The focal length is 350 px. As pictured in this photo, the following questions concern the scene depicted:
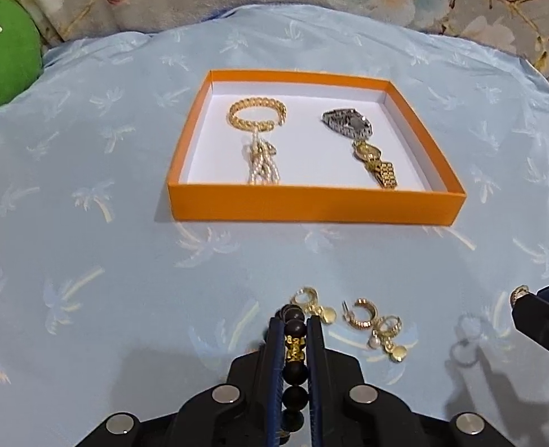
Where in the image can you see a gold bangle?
(257, 113)

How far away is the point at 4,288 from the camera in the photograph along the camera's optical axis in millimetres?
178

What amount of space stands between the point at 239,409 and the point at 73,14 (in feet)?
2.073

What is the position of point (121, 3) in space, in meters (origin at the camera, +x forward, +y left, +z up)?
(0.438, 0.251, 0.354)

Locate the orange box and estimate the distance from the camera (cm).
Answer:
[316, 205], 22.3 cm

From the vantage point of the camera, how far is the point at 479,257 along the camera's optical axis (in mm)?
220

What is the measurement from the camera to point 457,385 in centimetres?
15.3

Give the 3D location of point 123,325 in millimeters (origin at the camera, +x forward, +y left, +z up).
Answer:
(172, 84, -55)

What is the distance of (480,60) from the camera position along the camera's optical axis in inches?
18.96

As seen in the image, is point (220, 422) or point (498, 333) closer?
point (220, 422)

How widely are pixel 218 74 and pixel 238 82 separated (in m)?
0.024

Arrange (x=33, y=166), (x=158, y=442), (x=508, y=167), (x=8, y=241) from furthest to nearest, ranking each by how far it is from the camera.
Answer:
(x=508, y=167) → (x=33, y=166) → (x=8, y=241) → (x=158, y=442)

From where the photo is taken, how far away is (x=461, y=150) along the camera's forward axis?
32.3cm

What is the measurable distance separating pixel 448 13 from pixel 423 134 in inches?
14.67

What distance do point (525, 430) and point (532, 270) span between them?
5.14 inches

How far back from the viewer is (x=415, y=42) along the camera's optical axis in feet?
1.475

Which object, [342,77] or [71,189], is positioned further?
[342,77]

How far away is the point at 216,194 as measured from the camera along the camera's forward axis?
0.214 meters

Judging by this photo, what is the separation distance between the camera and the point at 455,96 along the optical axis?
0.397 metres
